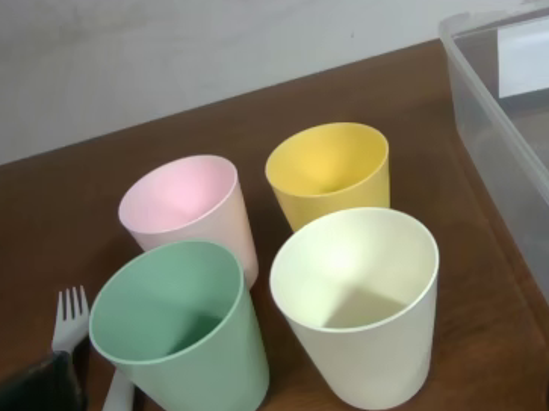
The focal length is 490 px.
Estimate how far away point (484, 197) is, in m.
0.367
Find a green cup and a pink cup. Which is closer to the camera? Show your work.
Green cup: pixel (176, 336), depth ≈ 29.1 cm
Pink cup: pixel (183, 203), depth ≈ 34.0 cm
Comparison: 29.1 < 34.0
Closer: green cup
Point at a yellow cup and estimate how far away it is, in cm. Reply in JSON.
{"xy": [327, 168], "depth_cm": 33.7}
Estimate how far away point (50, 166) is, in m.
0.574
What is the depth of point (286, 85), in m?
0.606
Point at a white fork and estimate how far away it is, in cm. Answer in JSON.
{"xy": [71, 324], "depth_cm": 34.8}
